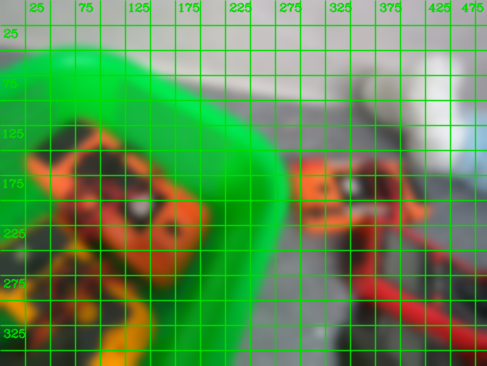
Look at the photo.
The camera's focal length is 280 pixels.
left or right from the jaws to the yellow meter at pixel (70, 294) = Left
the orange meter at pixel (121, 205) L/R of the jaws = Left
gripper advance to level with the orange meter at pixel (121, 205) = 15.0 centimetres
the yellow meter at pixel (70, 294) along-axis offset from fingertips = 8.4 centimetres
